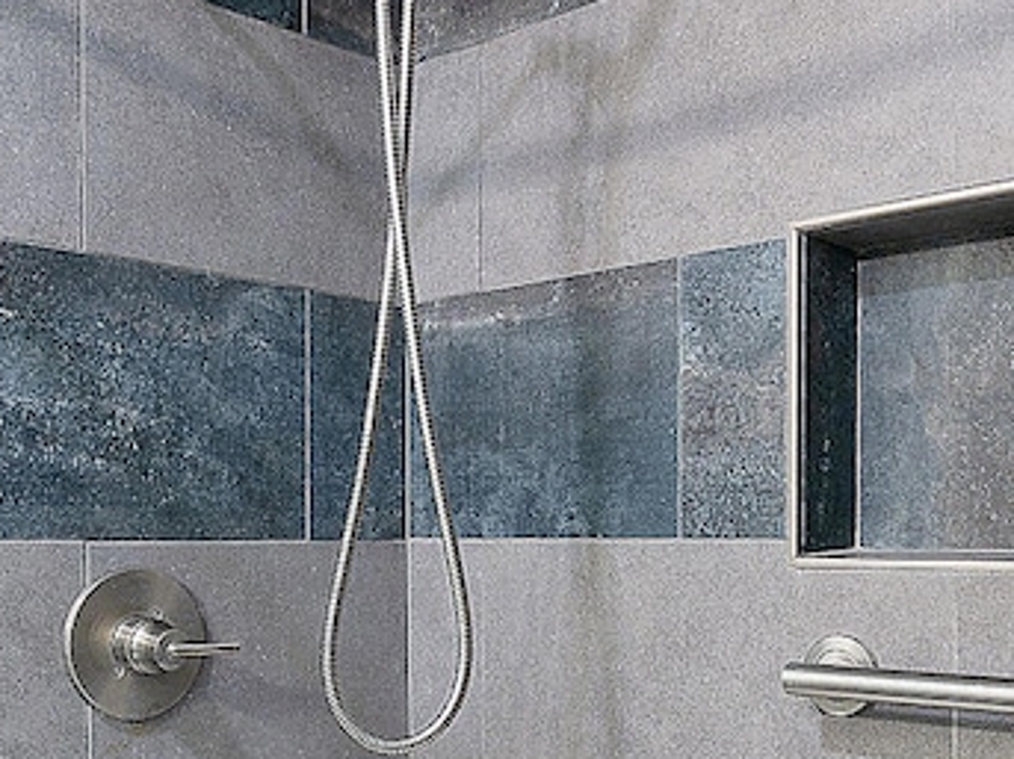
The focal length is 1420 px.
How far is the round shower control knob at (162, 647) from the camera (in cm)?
143.4
